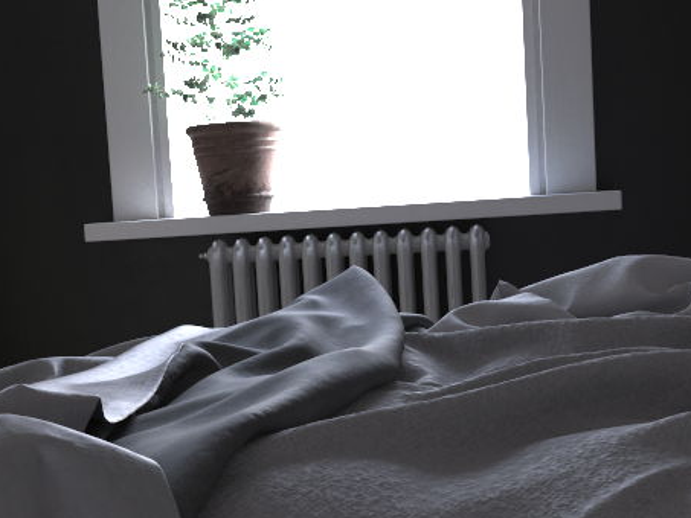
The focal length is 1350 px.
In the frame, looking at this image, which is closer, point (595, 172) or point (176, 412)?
point (176, 412)

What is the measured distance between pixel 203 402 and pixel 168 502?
478 millimetres

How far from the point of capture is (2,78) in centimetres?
545

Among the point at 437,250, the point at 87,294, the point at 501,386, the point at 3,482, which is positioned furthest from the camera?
the point at 87,294

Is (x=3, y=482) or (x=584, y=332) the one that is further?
(x=584, y=332)

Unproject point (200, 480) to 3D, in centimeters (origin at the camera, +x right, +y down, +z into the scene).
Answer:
(-14, 22, 132)

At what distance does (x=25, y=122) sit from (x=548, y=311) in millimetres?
3508

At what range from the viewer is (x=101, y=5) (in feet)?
17.2

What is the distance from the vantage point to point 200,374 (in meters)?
2.04

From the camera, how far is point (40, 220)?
5.46m

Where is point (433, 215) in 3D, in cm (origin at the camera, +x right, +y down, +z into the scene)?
(32, -16, 499)

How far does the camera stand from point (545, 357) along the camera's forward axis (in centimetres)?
210

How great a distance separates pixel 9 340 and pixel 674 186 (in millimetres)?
2697

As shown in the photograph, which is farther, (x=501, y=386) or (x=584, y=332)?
(x=584, y=332)

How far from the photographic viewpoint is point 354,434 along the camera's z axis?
4.94ft

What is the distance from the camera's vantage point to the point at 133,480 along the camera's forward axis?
1.25 meters

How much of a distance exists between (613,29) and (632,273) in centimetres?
289

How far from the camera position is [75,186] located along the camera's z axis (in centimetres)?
544

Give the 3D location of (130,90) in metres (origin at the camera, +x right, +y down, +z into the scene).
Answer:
(-0.84, -0.65, 5.25)

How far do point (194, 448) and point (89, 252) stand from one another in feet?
13.7

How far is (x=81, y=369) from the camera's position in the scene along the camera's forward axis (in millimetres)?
2384

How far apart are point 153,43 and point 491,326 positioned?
3326mm

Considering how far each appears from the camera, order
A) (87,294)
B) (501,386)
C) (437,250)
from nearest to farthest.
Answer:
(501,386)
(437,250)
(87,294)
